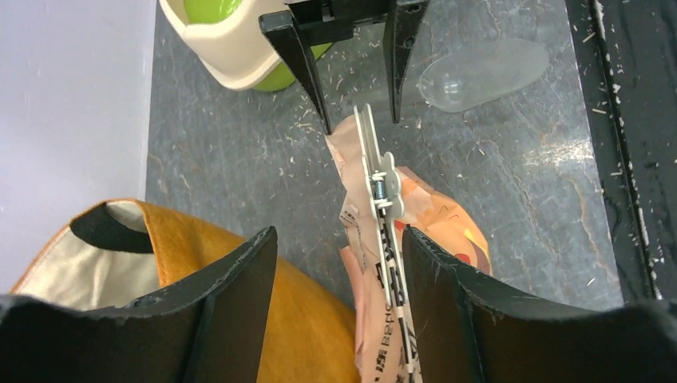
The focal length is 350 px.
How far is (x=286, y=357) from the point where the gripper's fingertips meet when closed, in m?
0.132

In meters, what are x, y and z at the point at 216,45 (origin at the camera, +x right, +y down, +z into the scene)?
(-0.148, -0.170, 0.398)

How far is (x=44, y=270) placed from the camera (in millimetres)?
230

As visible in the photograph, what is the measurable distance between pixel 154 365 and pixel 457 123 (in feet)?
1.260

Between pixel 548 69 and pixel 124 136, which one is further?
pixel 124 136

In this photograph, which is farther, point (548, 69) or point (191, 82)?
point (191, 82)

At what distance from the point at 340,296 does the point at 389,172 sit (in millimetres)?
247

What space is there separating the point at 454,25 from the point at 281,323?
0.377 metres

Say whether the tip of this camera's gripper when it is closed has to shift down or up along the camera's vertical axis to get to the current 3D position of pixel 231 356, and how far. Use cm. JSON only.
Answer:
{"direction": "down", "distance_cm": 2.4}

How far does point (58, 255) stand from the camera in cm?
23.1

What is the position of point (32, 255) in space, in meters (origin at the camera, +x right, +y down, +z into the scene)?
(-0.470, 0.096, 0.515)

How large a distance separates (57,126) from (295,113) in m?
0.408

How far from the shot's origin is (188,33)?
0.391 metres

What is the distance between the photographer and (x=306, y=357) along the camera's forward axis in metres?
0.247

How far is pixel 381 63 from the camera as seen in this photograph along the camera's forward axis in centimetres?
44.6

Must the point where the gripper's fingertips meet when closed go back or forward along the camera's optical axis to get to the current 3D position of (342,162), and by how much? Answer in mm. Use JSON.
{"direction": "forward", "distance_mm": 131}

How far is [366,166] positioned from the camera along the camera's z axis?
24.4 centimetres

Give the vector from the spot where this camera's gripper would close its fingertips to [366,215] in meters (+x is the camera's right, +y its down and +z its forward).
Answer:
(0.018, -0.002, 0.100)

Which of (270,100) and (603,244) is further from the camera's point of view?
(270,100)

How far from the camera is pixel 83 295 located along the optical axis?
0.849ft

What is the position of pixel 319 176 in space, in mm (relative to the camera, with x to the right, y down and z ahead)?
(-33, -21, 469)

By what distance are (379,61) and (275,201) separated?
0.240 m

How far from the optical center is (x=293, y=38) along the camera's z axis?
225mm

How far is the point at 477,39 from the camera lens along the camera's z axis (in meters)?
0.391

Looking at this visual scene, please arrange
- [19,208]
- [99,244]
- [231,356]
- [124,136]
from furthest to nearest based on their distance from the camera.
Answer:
[124,136] > [19,208] > [99,244] > [231,356]

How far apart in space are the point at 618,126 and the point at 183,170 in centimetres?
61.6

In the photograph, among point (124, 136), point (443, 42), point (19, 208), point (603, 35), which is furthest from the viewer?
point (124, 136)
